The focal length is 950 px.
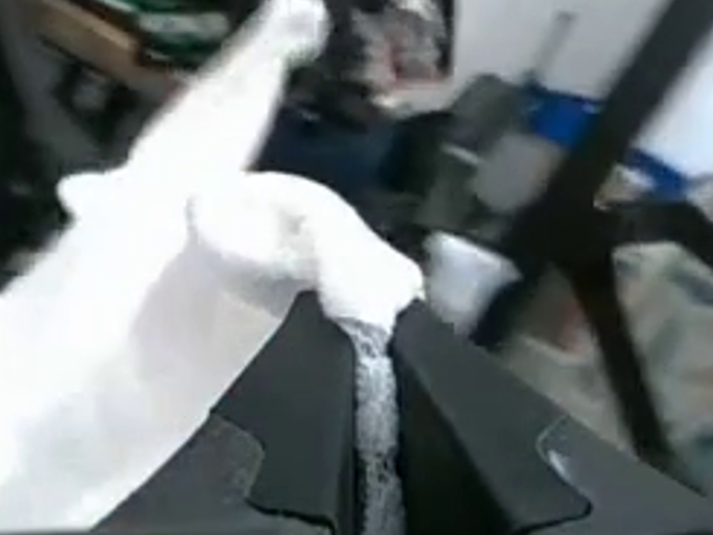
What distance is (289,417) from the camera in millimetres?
76

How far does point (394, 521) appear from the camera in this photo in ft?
0.315

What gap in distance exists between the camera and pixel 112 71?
192.7 cm

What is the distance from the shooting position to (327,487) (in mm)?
66

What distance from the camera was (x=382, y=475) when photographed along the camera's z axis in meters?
0.096

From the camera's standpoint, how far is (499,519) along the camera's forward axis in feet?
0.210

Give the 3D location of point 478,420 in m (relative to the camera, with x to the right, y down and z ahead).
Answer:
(0.009, 0.012, 0.077)

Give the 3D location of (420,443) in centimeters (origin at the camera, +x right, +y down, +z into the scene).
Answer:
(0.5, 1.5, 8.3)

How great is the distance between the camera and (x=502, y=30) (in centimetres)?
364.8

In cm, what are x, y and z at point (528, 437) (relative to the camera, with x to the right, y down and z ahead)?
(1.3, 1.3, 7.4)

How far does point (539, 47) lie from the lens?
368.9 cm

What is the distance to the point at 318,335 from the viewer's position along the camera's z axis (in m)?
0.095
